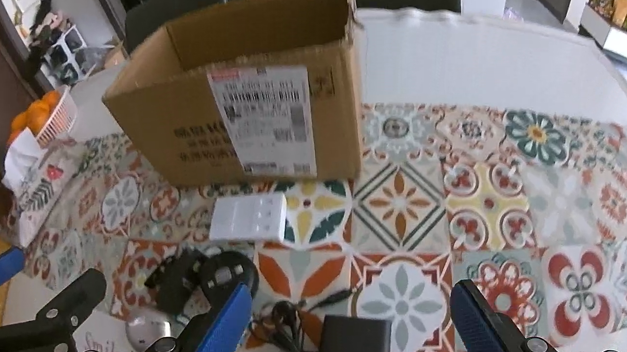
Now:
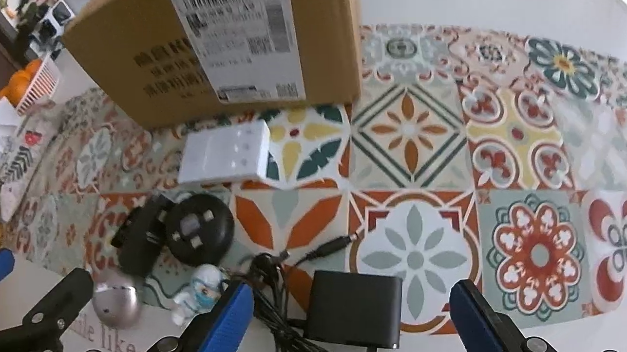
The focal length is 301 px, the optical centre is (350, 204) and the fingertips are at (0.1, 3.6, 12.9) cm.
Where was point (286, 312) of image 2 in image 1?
[302, 346]
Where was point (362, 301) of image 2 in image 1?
[360, 337]
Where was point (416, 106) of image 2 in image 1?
[406, 182]
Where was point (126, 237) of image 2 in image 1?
[160, 280]
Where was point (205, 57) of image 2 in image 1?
[237, 138]
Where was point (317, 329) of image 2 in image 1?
out of view
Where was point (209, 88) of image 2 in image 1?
[236, 161]
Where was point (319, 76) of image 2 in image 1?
[329, 159]
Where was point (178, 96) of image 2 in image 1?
[208, 164]
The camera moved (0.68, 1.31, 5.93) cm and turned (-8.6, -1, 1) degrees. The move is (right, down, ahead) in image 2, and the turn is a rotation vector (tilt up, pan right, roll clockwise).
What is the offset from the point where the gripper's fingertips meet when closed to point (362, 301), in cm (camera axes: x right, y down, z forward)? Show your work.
In image 1: (360, 337)
Lens distortion: too large to triangulate
Estimated depth ≈ 15.8 cm
Right of the camera ≈ 0.7 cm
Down from the camera ≈ 5.3 cm
From the fingertips = (right, down, depth) - fingertips = (0.7, 5.3, 15.8) - (0.1, 3.6, 12.9) = (0.6, 1.7, 2.9) cm
Between the fingers? no
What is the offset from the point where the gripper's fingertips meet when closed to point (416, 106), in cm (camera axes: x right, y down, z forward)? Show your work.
In image 1: (406, 182)
Lens distortion: too large to triangulate
Estimated depth ≈ 23.4 cm
Right of the camera ≈ 5.5 cm
Down from the camera ≈ -8.1 cm
From the fingertips = (right, down, depth) - fingertips = (5.5, -8.1, 23.4) - (0.1, 3.6, 12.9) = (5.4, -11.7, 10.5) cm
Between the fingers? no
